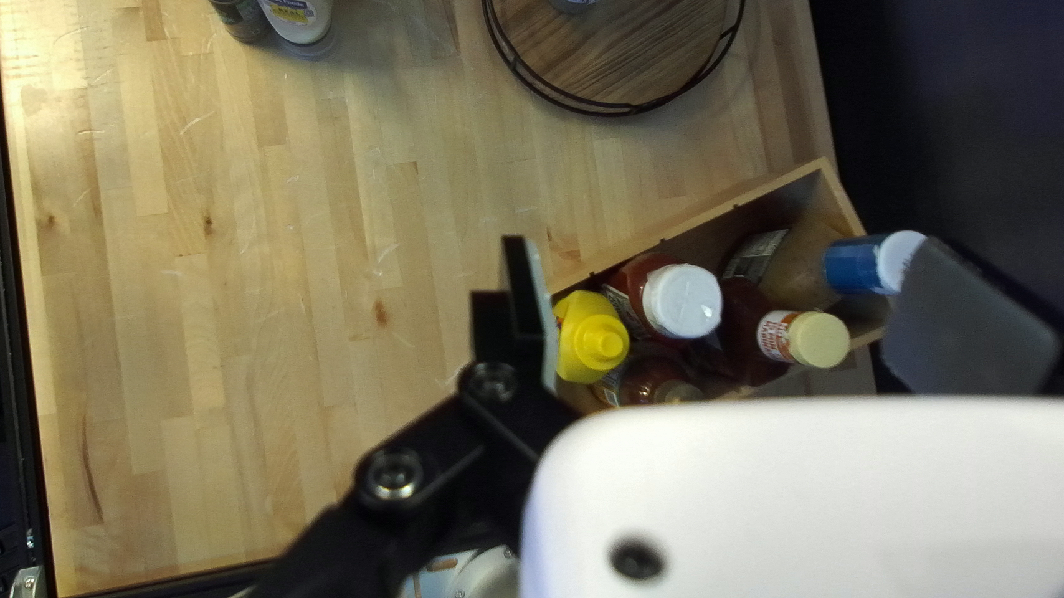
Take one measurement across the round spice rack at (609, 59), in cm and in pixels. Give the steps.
Physical span ≈ 24.6 cm
Opposite edges: (485, 20), (741, 20)
Span in pixels = 741 - 485 = 256 px
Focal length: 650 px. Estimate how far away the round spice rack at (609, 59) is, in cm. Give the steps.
Distance from the camera = focal length * physical span / span in pixels = 650 * 24.6 / 256 = 62.5 cm
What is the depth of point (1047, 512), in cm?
7.0
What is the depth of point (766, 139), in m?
0.637
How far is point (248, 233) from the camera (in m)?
0.589
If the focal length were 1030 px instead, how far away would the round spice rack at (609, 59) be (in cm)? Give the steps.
Distance from the camera = focal length * physical span / span in pixels = 1030 * 24.6 / 256 = 99.0 cm
